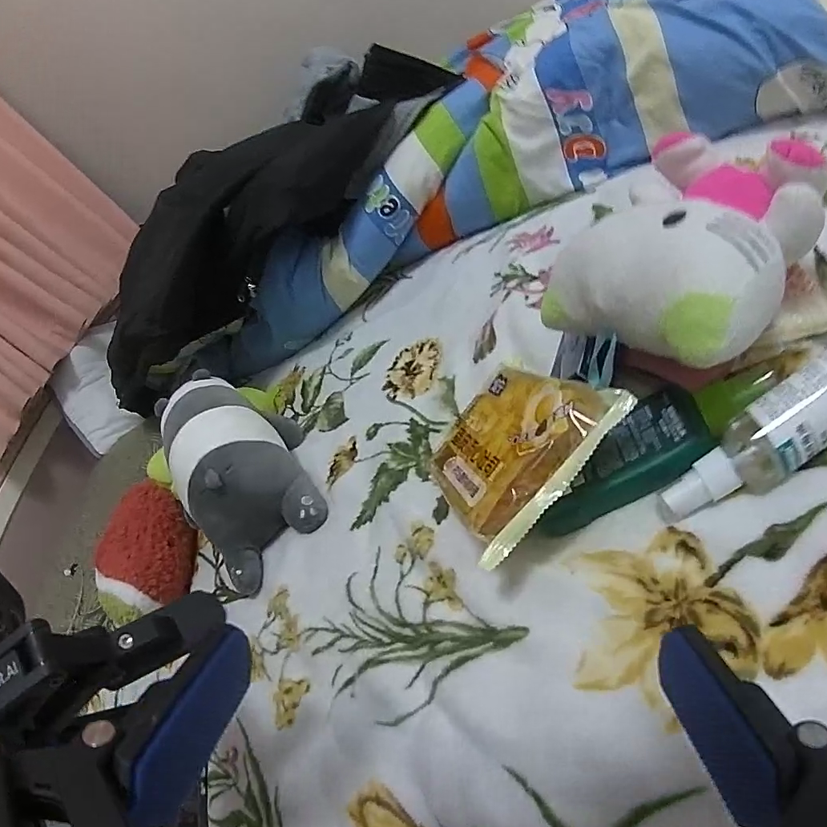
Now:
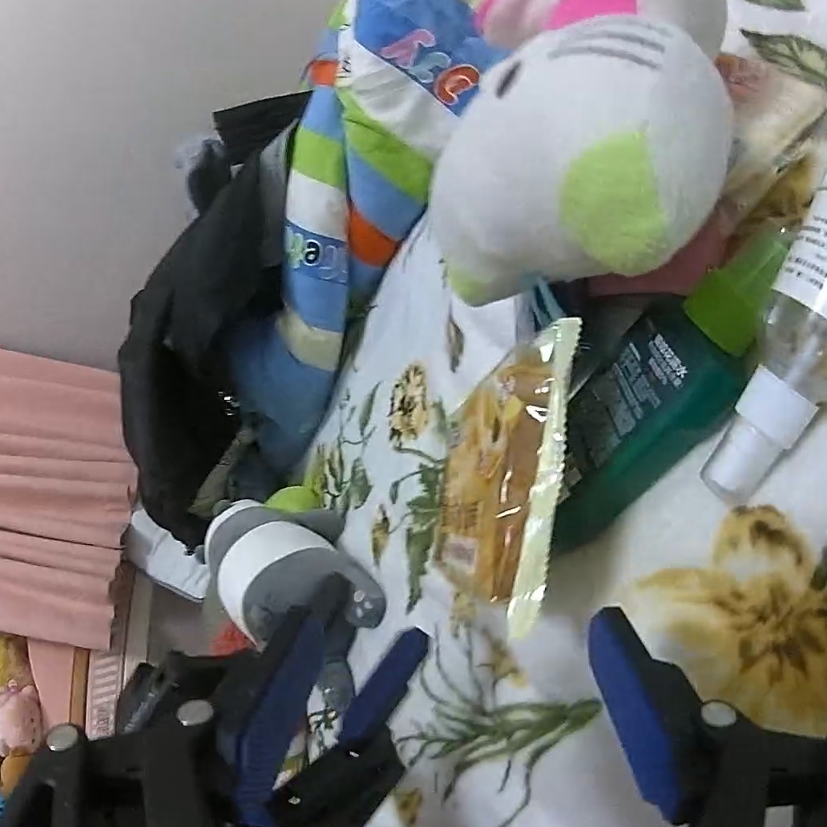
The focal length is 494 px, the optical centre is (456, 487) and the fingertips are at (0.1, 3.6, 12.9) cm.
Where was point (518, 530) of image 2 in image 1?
[524, 497]
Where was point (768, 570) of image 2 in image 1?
[679, 568]
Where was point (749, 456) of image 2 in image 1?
[691, 493]
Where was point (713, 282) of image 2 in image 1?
[713, 392]
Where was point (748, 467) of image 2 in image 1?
[688, 500]
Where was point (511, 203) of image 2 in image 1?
[636, 286]
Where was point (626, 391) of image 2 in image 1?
[635, 434]
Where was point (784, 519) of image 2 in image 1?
[699, 543]
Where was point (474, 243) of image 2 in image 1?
[587, 291]
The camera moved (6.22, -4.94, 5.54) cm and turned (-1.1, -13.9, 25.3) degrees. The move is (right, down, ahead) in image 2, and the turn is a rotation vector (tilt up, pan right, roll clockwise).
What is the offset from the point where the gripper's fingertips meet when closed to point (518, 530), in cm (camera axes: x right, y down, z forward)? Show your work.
Match in image 1: (524, 497)
Lens distortion: small
Without the rotation = (524, 497) rotated by (1.1, 13.9, -25.3) degrees = (644, 429)
Disparity in x = 644 - 518 = 126 px
Pixels from centre = 644 - 456 = 188 px
Depth = (focal length * move right - pixels from centre * move ahead) / disparity = (494 * 6.22 - 188 * 5.54) / 126 = (3072.68 - 1041.52) / 126 = 2031.16 / 126 = 16.1 cm
Right of the camera = (x - centre x) * depth / focal length = (518 - 456) * 16.1 / 494 = 2.0 cm
Down from the camera = (y - centre y) * depth / focal length = (530 - 487) * 16.1 / 494 = 1.4 cm
From the fingertips = (right, down, depth) - fingertips = (2.0, 1.4, 16.1) - (0.1, 3.6, 12.9) = (1.9, -2.2, 3.2) cm
Between the fingers? no
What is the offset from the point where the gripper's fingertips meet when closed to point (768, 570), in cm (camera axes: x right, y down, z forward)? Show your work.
Match in image 1: (679, 568)
Lens distortion: too large to triangulate
Depth by eye ≈ 12.4 cm
Right of the camera ≈ 9.3 cm
Down from the camera ≈ 2.5 cm
From the fingertips = (right, down, depth) - fingertips = (9.3, 2.5, 12.4) - (0.1, 3.6, 12.9) = (9.2, -1.1, -0.5) cm
Between the fingers? no
